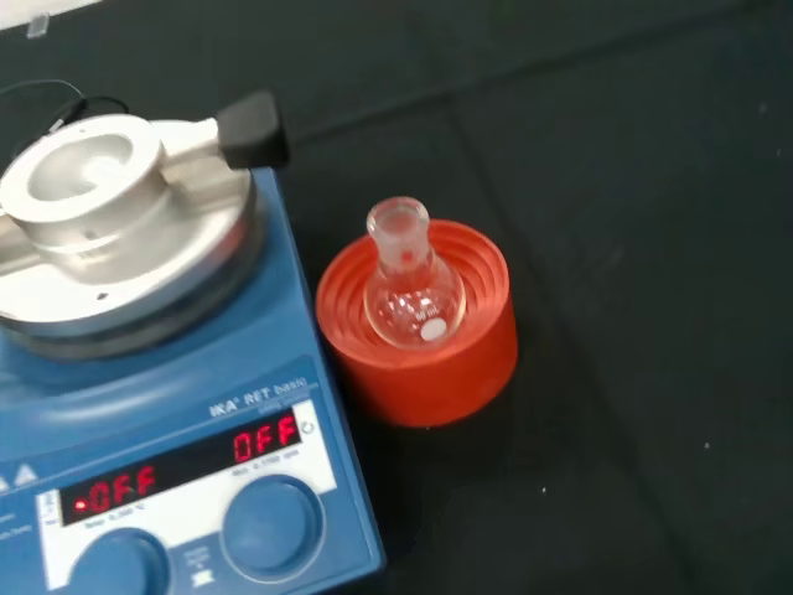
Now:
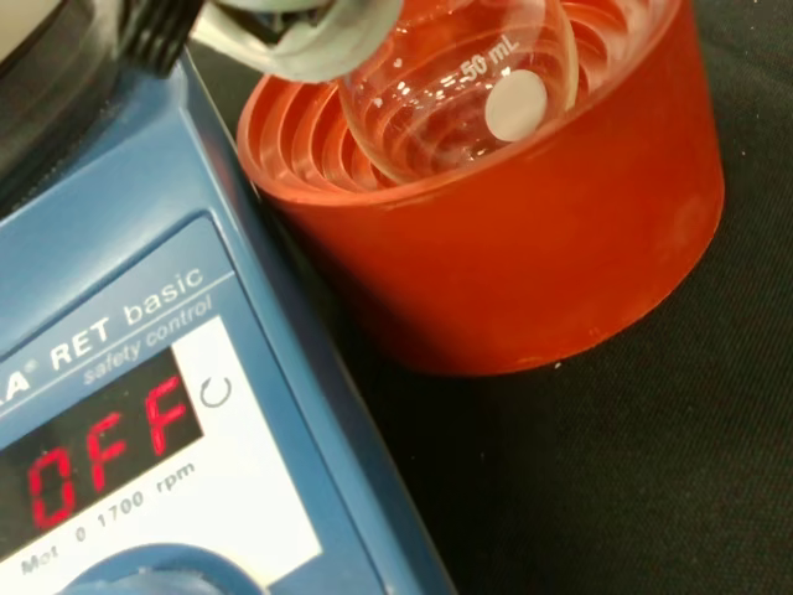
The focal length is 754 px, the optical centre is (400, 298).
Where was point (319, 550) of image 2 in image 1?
[335, 487]
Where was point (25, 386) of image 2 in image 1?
[234, 407]
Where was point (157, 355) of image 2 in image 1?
[287, 409]
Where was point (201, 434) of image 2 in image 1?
[301, 441]
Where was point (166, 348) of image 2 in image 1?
[290, 407]
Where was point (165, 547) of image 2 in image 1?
[286, 476]
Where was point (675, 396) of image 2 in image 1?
[467, 451]
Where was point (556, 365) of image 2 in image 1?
[427, 428]
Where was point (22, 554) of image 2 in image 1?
[233, 469]
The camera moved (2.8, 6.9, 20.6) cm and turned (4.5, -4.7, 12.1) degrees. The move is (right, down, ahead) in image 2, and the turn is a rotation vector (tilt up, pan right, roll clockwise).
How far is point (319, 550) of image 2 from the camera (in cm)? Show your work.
Match in image 1: (335, 487)
Lens distortion: small
With the camera's turn undone = (335, 487) rotated by (-4.5, 4.7, -12.1) degrees = (444, 554)
Disparity in x = 444 - 319 = 125 px
Pixels from centre = 444 - 400 = 44 px
Depth = (focal length * move right - pixels from centre * move ahead) / disparity = (754 * 2.8 - 44 * 20.6) / 125 = (2111.2 - 906.4) / 125 = 1204.8 / 125 = 9.6 cm
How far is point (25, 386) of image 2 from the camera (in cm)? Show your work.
Match in image 1: (234, 407)
Lens distortion: small
With the camera's turn undone = (234, 407) rotated by (-4.5, 4.7, -12.1) degrees = (328, 492)
Disparity in x = 328 - 25 = 303 px
Pixels from centre = 328 - 400 = -72 px
Depth = (focal length * move right - pixels from centre * move ahead) / disparity = (754 * 2.8 - (-72) * 20.6) / 303 = (2111.2 - (-1483.2)) / 303 = 3594.4 / 303 = 11.9 cm
